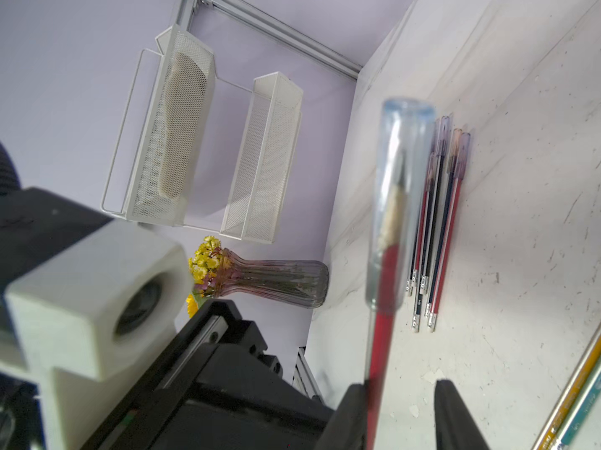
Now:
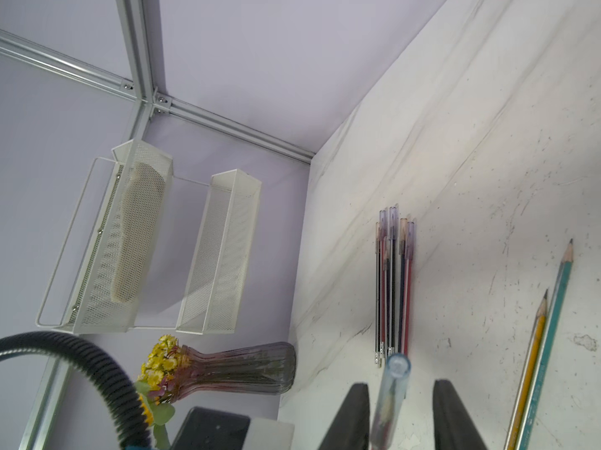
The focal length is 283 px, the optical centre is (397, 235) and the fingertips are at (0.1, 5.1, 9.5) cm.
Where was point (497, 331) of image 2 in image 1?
[569, 270]
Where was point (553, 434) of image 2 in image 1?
out of view
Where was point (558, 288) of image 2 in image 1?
out of view
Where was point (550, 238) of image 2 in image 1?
out of view
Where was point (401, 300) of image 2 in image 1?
[443, 226]
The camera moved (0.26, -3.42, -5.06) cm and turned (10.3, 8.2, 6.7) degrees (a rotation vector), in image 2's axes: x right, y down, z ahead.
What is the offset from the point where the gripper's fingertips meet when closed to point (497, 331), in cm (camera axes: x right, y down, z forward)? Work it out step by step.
Match in image 1: (569, 270)
Lens distortion: small
Without the rotation = (569, 270) rotated by (-10.3, -8.2, -6.7) degrees = (528, 301)
Parallax in x = 528 − 497 = 31 px
Pixels from centre = 528 − 397 = 131 px
Depth = (focal length × move right − pixels from centre × move ahead) ÷ parallax = (283 × 0.26 − 131 × (-5.06)) ÷ 31 = (73.58 − (-662.86)) ÷ 31 = 736.44 ÷ 31 = 23.8 cm
Right of the camera ≈ 8.5 cm
Down from the camera ≈ 7.5 cm
Offset = (right, down, depth) − fingertips = (8.5, 7.5, 23.8) − (0.1, 5.1, 9.5) = (8.4, 2.4, 14.3) cm
Between the fingers? no
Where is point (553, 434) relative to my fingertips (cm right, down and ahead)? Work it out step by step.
Match in image 1: out of view, so can't triangulate
Depth by eye ≈ 19.8 cm
Right of the camera ≈ 11.0 cm
Down from the camera ≈ 13.0 cm
Offset = (right, down, depth) − fingertips = (11.0, 13.0, 19.8) − (0.1, 5.1, 9.5) = (10.9, 7.9, 10.3) cm
Between the fingers? no
